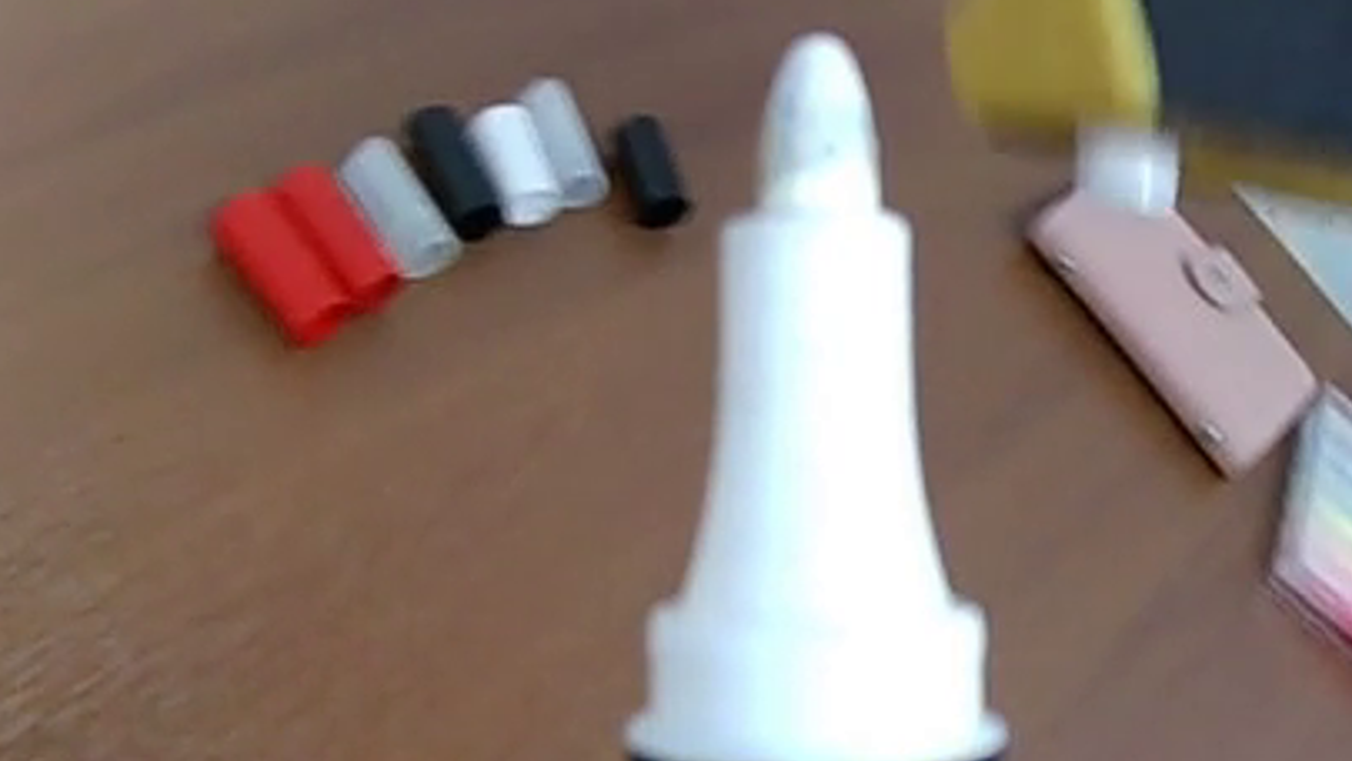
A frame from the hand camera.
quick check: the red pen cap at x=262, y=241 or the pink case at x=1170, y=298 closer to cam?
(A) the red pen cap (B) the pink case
(A)
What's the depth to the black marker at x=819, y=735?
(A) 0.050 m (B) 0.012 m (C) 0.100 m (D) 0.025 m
(A)
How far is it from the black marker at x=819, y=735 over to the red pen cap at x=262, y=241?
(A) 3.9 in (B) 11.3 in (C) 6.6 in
(B)
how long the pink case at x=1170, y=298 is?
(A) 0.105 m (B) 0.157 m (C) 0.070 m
(A)
